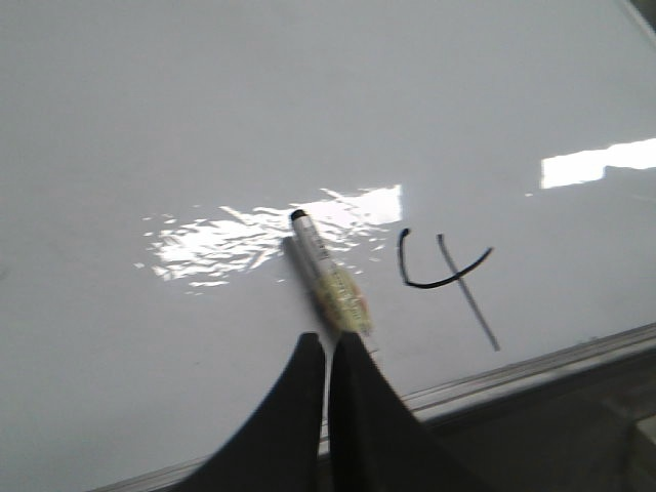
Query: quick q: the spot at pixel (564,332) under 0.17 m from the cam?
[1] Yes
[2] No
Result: [2] No
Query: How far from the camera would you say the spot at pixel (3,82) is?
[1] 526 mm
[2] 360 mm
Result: [2] 360 mm
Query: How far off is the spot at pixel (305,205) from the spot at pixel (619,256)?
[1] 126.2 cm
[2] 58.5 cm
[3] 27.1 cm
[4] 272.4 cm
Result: [3] 27.1 cm
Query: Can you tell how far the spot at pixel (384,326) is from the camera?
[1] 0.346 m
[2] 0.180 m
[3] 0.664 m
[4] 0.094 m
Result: [1] 0.346 m
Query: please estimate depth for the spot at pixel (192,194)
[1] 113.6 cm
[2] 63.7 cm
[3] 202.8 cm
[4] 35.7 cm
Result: [4] 35.7 cm
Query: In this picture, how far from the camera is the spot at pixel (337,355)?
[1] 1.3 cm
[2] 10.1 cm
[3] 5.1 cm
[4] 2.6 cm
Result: [2] 10.1 cm
